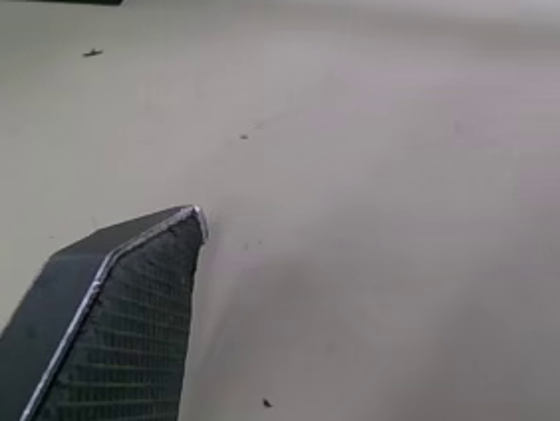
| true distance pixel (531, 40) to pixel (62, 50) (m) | 0.082 |
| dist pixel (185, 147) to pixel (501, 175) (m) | 0.048 |
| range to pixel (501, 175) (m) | 0.108 |
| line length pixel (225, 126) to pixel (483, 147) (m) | 0.040 |
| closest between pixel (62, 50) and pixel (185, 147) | pixel (185, 147) |
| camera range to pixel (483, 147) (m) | 0.111 |
